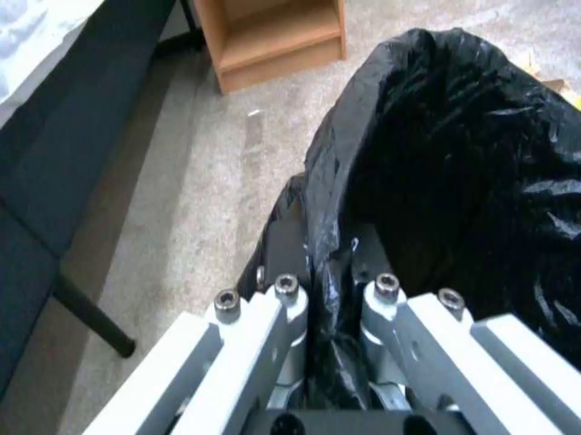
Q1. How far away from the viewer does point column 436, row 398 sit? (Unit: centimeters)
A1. 7.2 cm.

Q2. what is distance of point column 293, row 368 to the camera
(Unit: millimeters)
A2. 95 mm.

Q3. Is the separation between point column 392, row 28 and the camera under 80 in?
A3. Yes.

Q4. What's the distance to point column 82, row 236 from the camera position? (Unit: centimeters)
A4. 71.2 cm.

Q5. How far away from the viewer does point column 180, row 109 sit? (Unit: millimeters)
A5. 931 mm.

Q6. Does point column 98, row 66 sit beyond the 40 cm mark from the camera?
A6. Yes.

